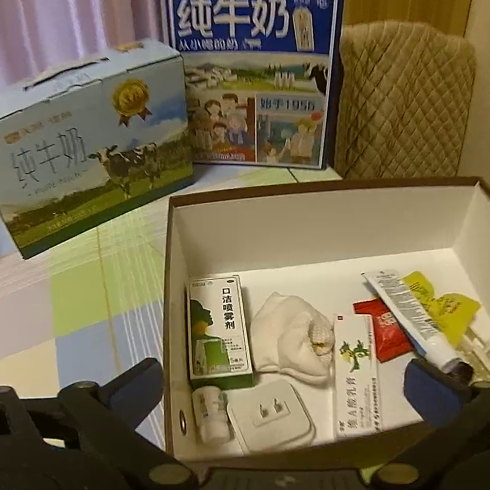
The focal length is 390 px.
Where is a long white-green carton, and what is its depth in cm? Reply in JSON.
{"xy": [356, 377], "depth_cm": 33.6}
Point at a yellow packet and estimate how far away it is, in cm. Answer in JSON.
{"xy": [445, 309], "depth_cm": 38.5}
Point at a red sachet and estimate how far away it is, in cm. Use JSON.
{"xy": [385, 328], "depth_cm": 37.6}
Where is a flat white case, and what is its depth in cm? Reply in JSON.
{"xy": [272, 414], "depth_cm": 31.4}
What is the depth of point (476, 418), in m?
0.08
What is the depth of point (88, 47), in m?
1.03
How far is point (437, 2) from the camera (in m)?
0.62
